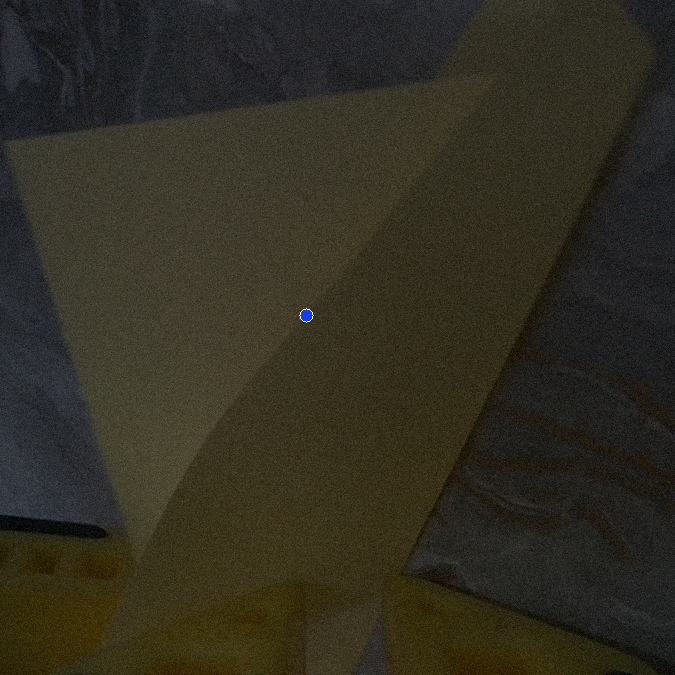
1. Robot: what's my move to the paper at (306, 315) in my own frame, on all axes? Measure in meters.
0.005 m to the left, 0.043 m up, 0.014 m forward.
